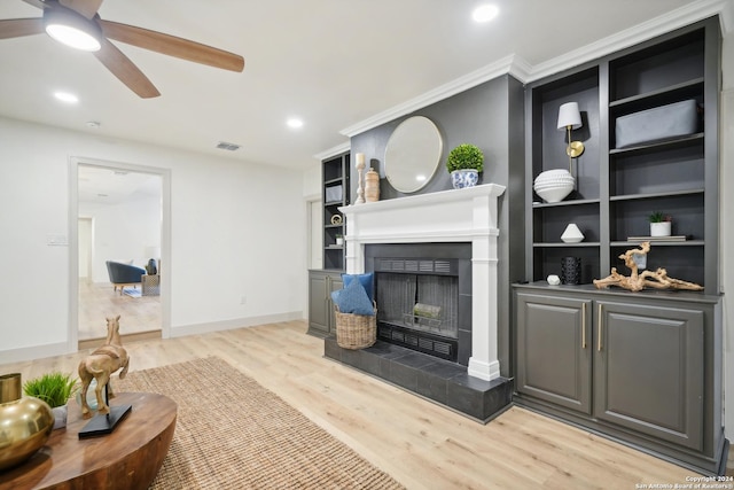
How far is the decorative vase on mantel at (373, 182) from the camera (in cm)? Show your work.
Endpoints: (371, 167), (372, 202)
Physical size ≈ 35.9 cm
Size in the image = √((372 − 371)² + (202 − 167)²) = 35 px
Focal length ≈ 350 px
Depth = focal length × physical size ÷ size in the image = 350 × 35.9 ÷ 35 = 359.0 cm
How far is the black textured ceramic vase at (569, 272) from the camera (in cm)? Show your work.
Endpoints: (571, 256), (571, 285)
Physical size ≈ 20.8 cm
Size in the image = 285 − 256 = 29 px
Depth = focal length × physical size ÷ size in the image = 350 × 20.8 ÷ 29 = 251.0 cm
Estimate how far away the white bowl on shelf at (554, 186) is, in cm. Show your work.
Endpoints: (533, 185), (575, 185)
Physical size ≈ 31.2 cm
Size in the image = 575 − 533 = 42 px
Depth = focal length × physical size ÷ size in the image = 350 × 31.2 ÷ 42 = 260.0 cm
